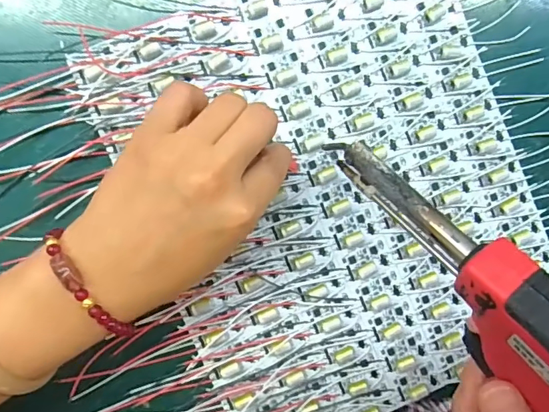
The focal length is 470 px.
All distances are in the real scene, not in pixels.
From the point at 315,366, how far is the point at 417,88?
19.5cm

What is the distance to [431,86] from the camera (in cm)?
29.7

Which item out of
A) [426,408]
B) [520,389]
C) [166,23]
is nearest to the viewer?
[520,389]

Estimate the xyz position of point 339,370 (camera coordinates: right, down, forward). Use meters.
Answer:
(0.044, 0.109, 0.309)

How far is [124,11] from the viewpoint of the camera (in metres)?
0.293

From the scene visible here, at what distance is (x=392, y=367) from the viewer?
12.21 inches

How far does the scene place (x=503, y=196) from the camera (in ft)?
0.994

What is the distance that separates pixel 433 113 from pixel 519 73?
64 millimetres

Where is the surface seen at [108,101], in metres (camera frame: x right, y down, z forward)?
(-0.100, -0.064, 0.291)

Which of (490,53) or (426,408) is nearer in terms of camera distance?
(490,53)

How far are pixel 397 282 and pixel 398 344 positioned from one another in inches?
1.67

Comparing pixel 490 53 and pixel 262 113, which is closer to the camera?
pixel 262 113

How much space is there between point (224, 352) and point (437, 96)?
0.711ft

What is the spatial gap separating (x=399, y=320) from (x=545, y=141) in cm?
15.7

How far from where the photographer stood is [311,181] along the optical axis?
301 millimetres

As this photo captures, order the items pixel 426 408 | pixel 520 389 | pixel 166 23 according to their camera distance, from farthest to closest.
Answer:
pixel 426 408 > pixel 166 23 > pixel 520 389

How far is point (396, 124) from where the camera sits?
298 mm

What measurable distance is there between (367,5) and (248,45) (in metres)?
0.080

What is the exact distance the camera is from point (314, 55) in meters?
0.294

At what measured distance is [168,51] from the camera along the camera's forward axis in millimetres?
291

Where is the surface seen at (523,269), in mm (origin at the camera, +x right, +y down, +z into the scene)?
(106, 27, 190)

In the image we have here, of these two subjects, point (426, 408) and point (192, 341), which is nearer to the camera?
point (192, 341)

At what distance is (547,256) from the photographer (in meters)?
0.308
